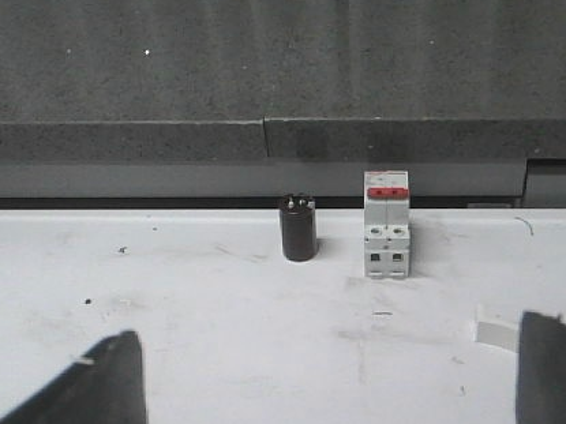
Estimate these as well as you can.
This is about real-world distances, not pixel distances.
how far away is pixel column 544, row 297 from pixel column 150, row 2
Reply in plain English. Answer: It's about 60.1 centimetres.
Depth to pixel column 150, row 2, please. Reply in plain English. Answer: That's 85.0 centimetres.
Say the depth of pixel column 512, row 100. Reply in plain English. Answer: 56.1 centimetres or so.
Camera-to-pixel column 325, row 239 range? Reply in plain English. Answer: 58.6 centimetres, roughly.
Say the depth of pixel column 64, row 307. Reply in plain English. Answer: 54.5 centimetres, roughly.
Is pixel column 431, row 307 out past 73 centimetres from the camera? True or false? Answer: False.
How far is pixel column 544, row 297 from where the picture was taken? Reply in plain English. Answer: Its depth is about 50.4 centimetres.
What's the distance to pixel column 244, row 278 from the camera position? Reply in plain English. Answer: 55.4 centimetres from the camera.
